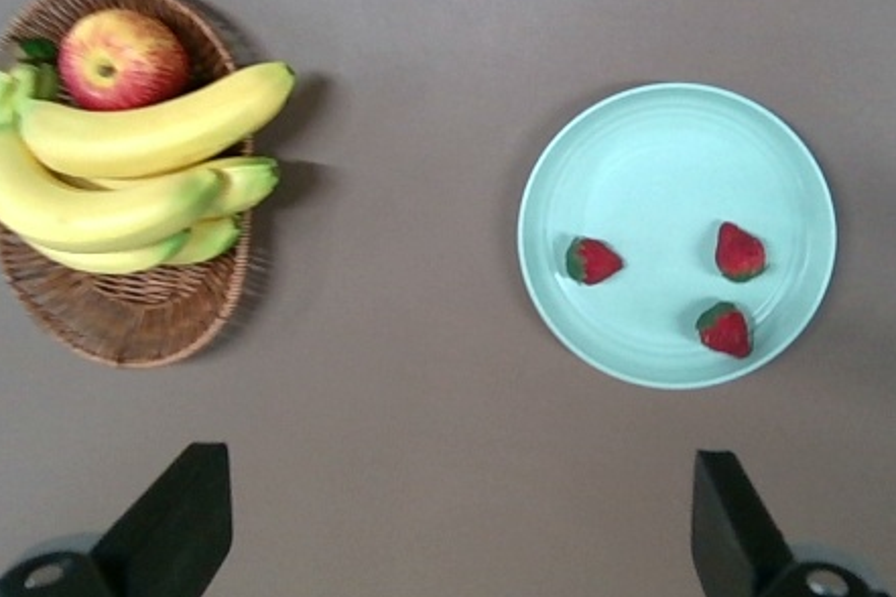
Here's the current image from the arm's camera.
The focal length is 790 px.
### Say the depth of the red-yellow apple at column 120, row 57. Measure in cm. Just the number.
49.6

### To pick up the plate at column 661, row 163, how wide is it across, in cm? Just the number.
19.9

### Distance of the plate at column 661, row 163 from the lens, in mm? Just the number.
517

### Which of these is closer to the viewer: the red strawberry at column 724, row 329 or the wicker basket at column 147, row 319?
red strawberry

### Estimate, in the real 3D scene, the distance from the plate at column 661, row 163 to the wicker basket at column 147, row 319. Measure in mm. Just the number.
397

